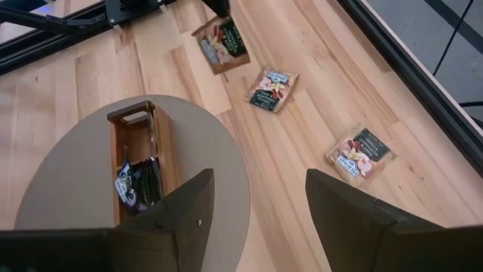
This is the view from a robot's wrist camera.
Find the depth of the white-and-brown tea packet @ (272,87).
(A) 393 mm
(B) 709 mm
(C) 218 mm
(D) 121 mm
A
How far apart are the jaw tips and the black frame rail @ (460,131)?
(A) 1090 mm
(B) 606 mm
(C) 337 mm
C
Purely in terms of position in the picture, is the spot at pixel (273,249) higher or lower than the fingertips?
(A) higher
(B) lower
B
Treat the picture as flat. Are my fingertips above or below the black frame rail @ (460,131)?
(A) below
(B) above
A
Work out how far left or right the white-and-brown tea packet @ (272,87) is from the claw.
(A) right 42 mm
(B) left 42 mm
A
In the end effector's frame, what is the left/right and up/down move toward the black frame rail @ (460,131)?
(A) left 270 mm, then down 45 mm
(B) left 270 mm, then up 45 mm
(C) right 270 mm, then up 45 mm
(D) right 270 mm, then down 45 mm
D
